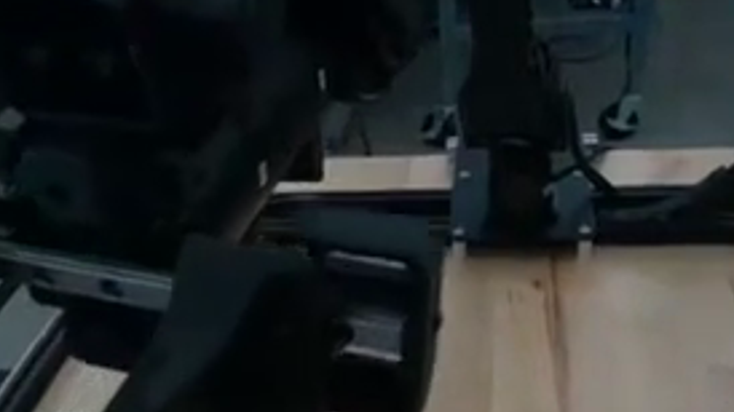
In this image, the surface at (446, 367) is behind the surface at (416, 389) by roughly 42 centimetres.
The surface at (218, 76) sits 22 centimetres from the camera.
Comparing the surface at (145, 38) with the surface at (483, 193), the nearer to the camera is the surface at (145, 38).
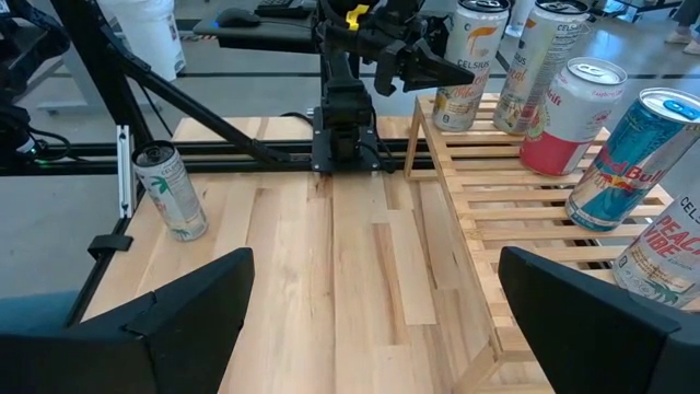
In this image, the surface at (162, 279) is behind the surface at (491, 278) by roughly 18 centimetres.
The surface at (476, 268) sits 33 centimetres from the camera.
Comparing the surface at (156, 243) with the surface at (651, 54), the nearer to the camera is the surface at (156, 243).
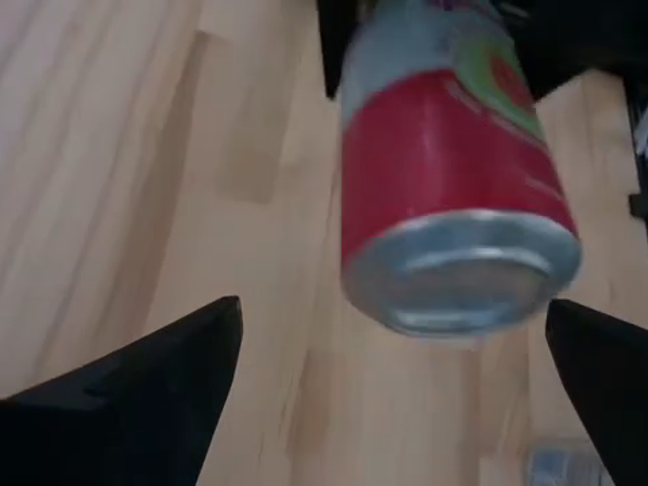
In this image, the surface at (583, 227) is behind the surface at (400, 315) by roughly 28 centimetres.
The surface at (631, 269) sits 40 centimetres from the camera.
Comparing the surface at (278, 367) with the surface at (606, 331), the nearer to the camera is the surface at (606, 331).
